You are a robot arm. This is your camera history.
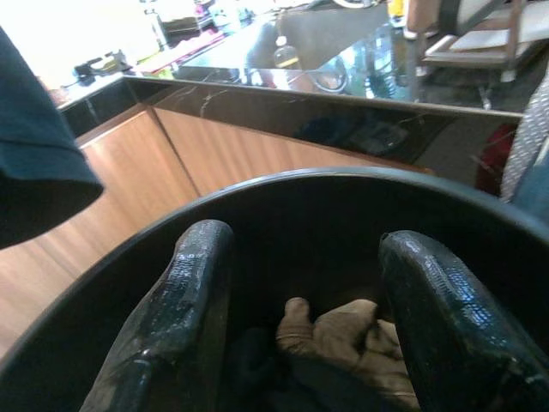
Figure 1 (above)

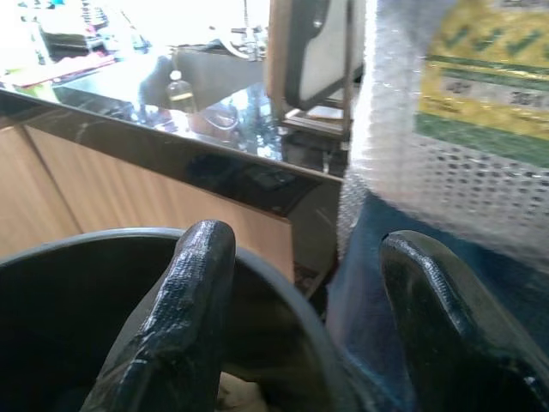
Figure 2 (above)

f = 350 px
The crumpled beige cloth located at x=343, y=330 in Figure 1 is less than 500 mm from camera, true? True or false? true
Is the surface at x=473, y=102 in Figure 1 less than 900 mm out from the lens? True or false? true
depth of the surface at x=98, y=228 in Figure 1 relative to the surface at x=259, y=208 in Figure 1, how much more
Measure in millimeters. Close to 949 mm.
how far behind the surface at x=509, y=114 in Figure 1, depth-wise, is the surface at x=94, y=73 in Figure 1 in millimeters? Around 874 mm deeper.
